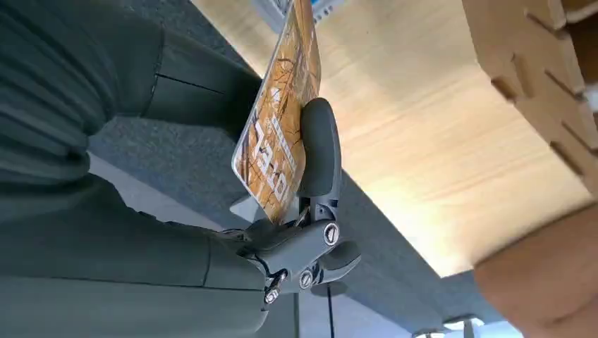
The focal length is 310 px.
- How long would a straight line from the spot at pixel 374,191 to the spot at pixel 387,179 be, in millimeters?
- 21 mm
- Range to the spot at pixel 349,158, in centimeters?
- 30.2 cm
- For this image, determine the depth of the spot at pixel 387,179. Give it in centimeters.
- 33.0 cm
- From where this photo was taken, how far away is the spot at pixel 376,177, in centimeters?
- 32.5 cm
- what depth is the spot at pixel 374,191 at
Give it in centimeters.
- 34.2 cm
